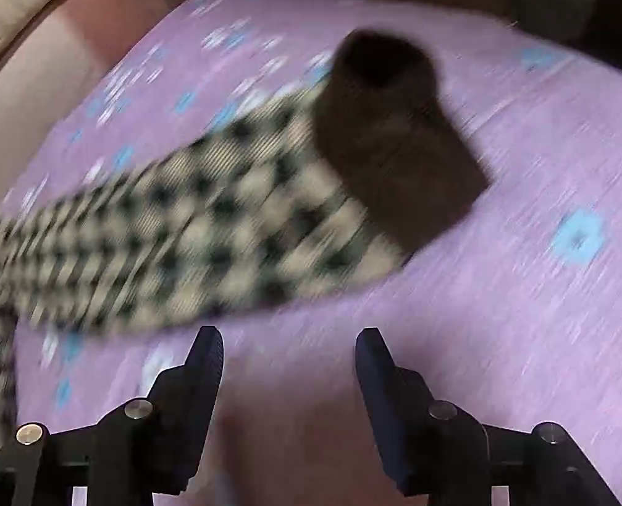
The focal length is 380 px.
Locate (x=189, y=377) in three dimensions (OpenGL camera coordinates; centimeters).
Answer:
(-3.1, -3.3, -9.2)

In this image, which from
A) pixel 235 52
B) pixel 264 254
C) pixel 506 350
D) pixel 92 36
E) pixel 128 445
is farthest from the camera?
pixel 92 36

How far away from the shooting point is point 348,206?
149 millimetres

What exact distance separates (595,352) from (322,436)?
0.10 meters

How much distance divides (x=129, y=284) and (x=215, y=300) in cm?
7.0

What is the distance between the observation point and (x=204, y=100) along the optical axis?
0.925ft

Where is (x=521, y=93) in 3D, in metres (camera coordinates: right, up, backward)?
(0.111, 0.081, -0.164)

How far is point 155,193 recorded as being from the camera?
21.3 cm

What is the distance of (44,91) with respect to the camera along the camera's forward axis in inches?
17.68

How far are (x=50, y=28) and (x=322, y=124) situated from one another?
56.4 centimetres

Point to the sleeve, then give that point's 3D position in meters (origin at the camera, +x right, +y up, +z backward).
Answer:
[196,232], at (-0.058, 0.010, -0.188)

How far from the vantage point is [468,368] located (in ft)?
0.39

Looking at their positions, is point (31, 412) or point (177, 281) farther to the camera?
point (31, 412)

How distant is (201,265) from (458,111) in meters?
0.15

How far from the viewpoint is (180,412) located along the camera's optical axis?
0.260 feet

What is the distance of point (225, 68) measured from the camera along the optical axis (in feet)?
0.97

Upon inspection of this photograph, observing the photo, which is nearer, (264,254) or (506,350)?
(506,350)

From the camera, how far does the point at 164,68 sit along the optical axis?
360 mm
